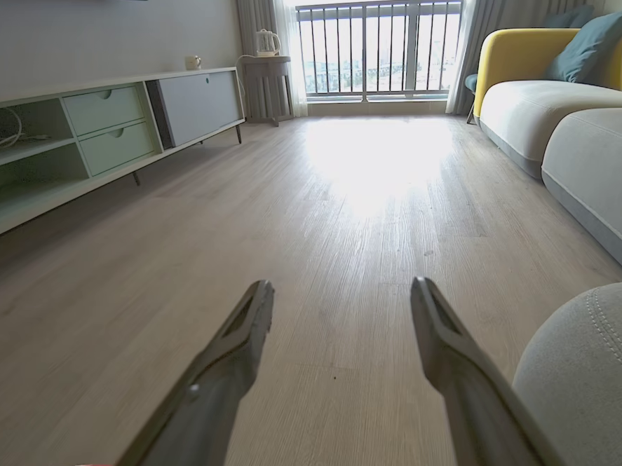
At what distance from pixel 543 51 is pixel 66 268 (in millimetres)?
2710

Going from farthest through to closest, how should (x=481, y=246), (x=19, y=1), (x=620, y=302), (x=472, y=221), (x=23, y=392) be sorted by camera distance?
1. (x=19, y=1)
2. (x=472, y=221)
3. (x=481, y=246)
4. (x=23, y=392)
5. (x=620, y=302)

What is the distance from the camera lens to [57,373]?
757 millimetres

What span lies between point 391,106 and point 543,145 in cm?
209.5

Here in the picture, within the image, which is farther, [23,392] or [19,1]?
[19,1]

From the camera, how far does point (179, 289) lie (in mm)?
988

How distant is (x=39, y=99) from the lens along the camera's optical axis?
114.7 cm

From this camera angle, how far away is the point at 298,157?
82.99 inches

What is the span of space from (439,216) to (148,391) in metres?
1.046

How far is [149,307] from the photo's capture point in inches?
36.64

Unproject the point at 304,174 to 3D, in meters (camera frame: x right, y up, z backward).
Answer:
(-0.031, 0.309, -1.821)

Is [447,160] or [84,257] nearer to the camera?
[84,257]

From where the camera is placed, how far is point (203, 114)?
2017 mm

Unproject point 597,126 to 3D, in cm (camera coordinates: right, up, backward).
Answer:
(87.4, 32.7, -97.7)

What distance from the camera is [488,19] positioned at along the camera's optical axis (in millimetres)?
2742

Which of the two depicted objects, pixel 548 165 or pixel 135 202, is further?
pixel 135 202

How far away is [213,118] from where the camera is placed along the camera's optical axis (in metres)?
2.127

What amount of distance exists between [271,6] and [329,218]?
2.492 metres

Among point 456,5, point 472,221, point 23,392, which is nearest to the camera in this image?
point 23,392

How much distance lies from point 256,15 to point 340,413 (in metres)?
3.287

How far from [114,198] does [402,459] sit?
1.682m

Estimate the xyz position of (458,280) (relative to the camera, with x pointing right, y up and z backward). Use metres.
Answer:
(0.398, -0.129, -0.910)

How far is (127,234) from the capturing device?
1.341 m
